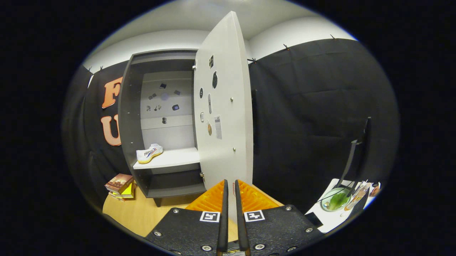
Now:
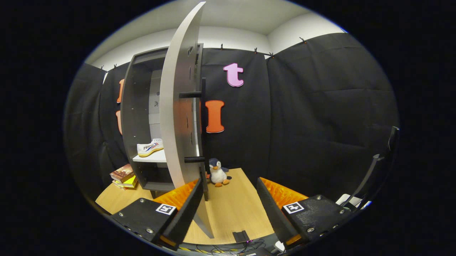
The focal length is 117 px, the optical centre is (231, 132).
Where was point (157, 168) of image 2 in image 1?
[153, 175]
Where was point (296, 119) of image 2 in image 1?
[278, 119]
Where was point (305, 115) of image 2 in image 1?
[286, 114]
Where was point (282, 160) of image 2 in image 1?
[268, 157]
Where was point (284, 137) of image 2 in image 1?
[268, 136]
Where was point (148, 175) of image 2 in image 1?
[148, 183]
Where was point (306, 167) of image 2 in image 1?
[292, 160]
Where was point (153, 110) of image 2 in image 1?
[146, 114]
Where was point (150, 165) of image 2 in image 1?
[147, 172]
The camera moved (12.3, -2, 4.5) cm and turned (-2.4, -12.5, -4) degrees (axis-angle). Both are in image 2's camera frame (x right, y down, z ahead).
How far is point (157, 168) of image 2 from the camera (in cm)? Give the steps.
Same point in image 1: (153, 175)
Lens distortion: too large to triangulate
Depth by eye ≈ 62.9 cm
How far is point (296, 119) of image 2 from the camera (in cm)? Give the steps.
Same point in image 1: (278, 119)
Lens distortion: too large to triangulate
Depth by eye ≈ 85.1 cm
